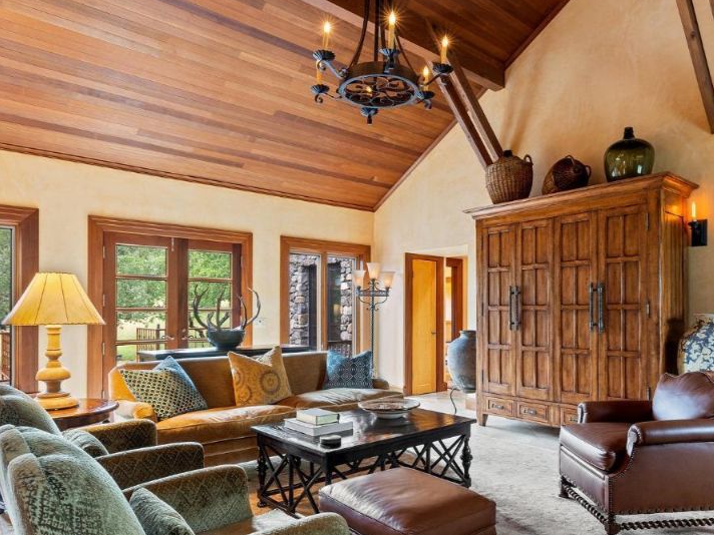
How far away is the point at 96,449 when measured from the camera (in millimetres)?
2317

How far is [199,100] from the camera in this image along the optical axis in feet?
17.9

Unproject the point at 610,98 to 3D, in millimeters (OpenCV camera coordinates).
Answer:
(2418, -1603, 5170)

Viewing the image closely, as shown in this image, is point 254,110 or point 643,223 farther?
point 254,110

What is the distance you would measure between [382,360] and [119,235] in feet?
11.9

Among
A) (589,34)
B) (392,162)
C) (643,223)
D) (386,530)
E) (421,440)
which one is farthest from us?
(392,162)

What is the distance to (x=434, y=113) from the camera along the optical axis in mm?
6551

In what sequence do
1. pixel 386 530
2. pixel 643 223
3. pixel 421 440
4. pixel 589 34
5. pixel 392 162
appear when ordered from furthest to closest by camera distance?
1. pixel 392 162
2. pixel 589 34
3. pixel 643 223
4. pixel 421 440
5. pixel 386 530

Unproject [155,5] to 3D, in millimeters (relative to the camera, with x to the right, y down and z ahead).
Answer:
(-1562, -2044, 4524)

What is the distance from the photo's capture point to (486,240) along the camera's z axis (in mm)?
5557

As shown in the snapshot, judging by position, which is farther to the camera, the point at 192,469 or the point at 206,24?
the point at 206,24

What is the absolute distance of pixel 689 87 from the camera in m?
4.63

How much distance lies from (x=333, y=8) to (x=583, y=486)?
388 centimetres

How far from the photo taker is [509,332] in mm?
5264

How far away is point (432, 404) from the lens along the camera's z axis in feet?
21.6

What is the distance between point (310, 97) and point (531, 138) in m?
2.37

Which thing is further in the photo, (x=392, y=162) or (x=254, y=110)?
(x=392, y=162)

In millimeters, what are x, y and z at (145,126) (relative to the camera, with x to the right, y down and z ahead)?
(-2005, -1336, 5475)

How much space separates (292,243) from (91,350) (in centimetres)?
256

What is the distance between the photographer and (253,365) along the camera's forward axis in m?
4.37

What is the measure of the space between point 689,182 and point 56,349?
4.93m

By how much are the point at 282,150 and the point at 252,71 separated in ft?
3.70

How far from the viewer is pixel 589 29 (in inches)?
211
